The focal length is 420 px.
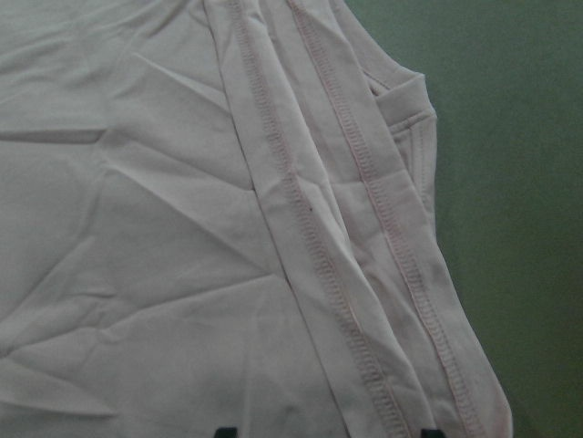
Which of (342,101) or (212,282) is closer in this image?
(212,282)

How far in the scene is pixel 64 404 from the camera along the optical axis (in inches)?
6.62

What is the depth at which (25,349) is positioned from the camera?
0.576 ft

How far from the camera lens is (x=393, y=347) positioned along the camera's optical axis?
17.0cm

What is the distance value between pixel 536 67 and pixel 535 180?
0.061 meters

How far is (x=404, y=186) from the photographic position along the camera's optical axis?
191 millimetres

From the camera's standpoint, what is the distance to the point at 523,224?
0.603 ft

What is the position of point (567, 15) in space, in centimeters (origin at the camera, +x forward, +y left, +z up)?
(21.7, -14.3, 10.4)

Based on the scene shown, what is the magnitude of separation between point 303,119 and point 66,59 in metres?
0.130

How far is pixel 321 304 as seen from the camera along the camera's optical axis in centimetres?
17.6

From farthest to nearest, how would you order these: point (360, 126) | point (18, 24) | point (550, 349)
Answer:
point (18, 24)
point (360, 126)
point (550, 349)

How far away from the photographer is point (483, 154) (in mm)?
195

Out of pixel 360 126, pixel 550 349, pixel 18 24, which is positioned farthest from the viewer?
pixel 18 24

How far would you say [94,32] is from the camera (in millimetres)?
226

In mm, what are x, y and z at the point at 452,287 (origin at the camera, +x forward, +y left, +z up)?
(177, -67, -29)

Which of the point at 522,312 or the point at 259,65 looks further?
the point at 259,65

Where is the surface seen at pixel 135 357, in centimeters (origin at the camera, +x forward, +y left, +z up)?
(17.3, 6.5, -5.7)

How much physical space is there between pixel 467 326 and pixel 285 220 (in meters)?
0.088

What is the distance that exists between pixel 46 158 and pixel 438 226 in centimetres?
18.7

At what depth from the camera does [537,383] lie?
0.537ft

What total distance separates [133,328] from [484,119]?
18.5 centimetres

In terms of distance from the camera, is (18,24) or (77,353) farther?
(18,24)
